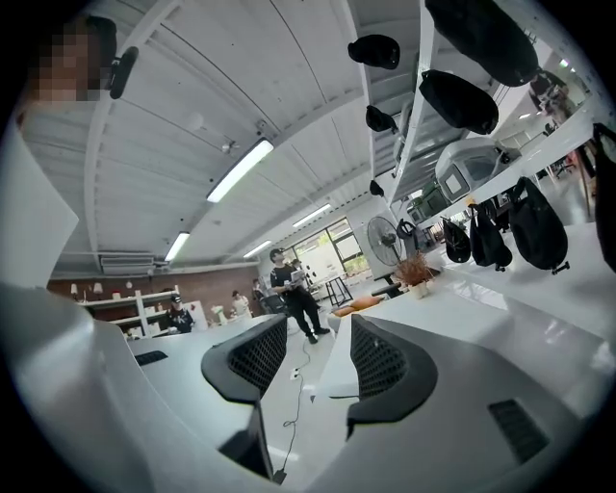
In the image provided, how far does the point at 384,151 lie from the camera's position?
1287 millimetres

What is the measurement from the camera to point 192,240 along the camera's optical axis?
304.0 centimetres

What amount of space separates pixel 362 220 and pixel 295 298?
345.8 centimetres

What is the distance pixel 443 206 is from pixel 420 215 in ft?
1.27

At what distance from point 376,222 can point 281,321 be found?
2252 millimetres

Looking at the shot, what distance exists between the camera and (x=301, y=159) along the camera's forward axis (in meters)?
2.34

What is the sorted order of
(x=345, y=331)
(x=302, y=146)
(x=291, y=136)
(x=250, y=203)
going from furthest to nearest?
(x=250, y=203), (x=302, y=146), (x=291, y=136), (x=345, y=331)

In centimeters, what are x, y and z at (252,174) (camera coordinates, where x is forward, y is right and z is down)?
(220.2, -101.4, -120.3)

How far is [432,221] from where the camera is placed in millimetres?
803

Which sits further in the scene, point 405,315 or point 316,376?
point 316,376

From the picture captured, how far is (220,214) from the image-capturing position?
2.74 m

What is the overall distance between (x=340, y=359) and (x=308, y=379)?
1.21 metres

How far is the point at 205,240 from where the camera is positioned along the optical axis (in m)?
3.32

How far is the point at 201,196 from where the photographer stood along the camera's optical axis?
207.9cm

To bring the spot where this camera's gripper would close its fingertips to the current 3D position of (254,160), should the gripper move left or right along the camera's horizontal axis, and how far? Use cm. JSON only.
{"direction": "left", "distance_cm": 70.5}

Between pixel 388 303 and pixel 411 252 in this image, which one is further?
pixel 411 252

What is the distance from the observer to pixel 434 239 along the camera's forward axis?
3.71 metres

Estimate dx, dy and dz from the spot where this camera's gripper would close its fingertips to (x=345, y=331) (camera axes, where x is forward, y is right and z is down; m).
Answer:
(0.628, 0.184, 0.422)

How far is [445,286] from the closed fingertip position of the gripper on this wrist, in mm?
899

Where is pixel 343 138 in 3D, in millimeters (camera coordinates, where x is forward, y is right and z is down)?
(2168, 521, -1880)

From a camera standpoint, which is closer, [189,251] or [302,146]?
[302,146]

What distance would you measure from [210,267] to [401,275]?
513.2cm

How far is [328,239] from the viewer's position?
15.194 feet

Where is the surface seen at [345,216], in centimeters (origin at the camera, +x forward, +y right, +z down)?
(472.2, 106.1, -100.3)

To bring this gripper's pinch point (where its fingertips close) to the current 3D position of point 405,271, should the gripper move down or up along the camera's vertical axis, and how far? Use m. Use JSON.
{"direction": "down", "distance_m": 0.079}

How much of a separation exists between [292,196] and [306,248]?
6.407ft

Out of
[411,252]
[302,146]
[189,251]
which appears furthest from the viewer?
[189,251]
